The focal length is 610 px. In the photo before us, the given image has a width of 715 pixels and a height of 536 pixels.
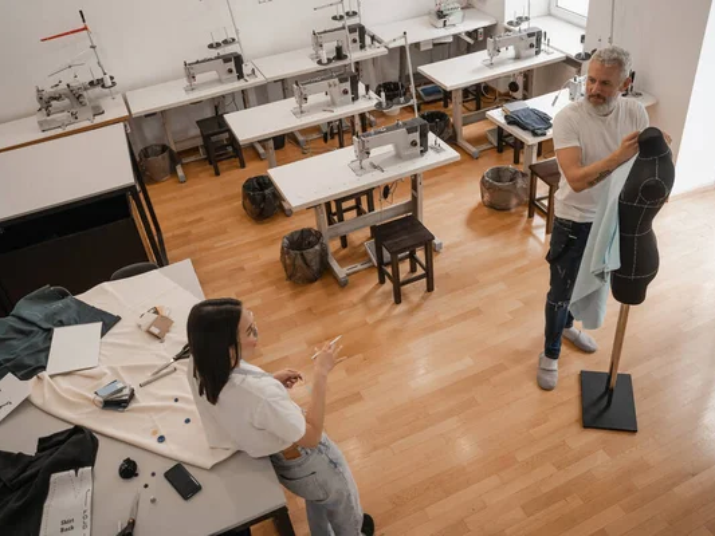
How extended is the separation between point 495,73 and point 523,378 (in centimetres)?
288

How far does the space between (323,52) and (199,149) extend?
156 cm

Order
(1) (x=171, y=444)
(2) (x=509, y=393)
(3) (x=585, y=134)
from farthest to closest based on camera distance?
(2) (x=509, y=393)
(3) (x=585, y=134)
(1) (x=171, y=444)

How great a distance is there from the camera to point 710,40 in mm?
3850

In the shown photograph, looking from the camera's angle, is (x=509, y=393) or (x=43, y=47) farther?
(x=43, y=47)

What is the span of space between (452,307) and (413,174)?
2.94ft

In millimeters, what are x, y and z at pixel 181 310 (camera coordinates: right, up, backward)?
(-753, -181, -2649)

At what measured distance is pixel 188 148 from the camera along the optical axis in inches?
240

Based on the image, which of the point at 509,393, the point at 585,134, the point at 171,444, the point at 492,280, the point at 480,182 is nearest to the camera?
the point at 171,444

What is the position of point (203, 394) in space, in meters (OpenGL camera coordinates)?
(-0.45, -0.37, -1.80)

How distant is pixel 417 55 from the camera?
21.5ft

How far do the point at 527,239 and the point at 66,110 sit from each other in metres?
3.94

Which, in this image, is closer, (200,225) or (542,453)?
(542,453)

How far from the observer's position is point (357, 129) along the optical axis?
574 centimetres

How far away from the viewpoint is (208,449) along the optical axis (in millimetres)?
2021

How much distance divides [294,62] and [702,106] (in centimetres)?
346

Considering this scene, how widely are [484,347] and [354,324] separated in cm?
83

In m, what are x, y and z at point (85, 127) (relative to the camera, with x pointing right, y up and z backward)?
(-2.24, 1.15, -5.10)

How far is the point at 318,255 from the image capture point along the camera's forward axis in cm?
415

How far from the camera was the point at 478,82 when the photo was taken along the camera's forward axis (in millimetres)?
5078

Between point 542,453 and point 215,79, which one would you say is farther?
point 215,79

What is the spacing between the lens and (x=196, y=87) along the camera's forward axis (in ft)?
18.0

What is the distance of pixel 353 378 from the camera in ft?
11.4
